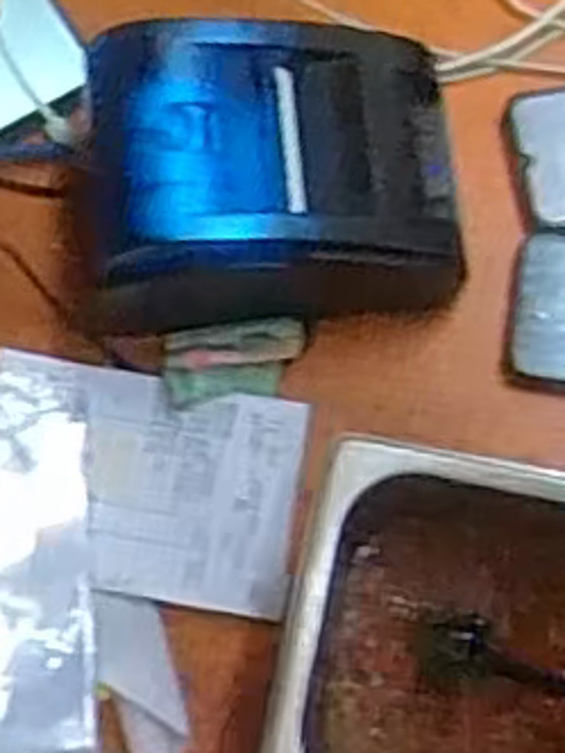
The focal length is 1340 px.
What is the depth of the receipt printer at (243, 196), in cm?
64.8
